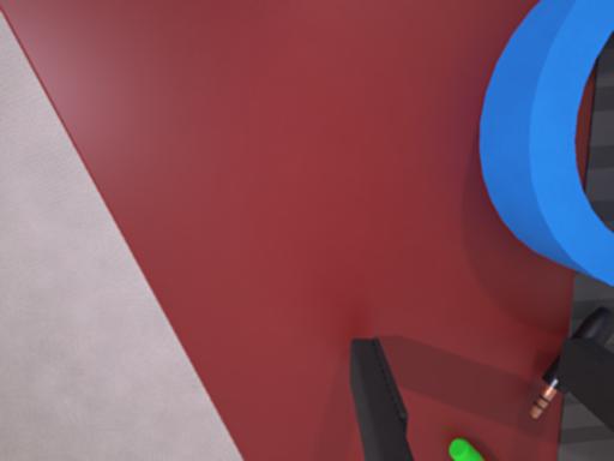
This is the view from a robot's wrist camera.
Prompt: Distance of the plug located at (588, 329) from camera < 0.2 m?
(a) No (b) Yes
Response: (b)

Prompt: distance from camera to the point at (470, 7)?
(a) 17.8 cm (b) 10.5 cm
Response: (b)

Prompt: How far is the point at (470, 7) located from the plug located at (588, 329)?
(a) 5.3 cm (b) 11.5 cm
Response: (b)

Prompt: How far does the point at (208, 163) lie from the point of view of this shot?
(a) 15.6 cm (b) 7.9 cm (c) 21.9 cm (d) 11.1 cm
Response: (d)

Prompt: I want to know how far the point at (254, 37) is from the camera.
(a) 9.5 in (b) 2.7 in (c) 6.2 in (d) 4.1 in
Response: (d)

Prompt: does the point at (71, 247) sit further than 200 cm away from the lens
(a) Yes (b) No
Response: (b)

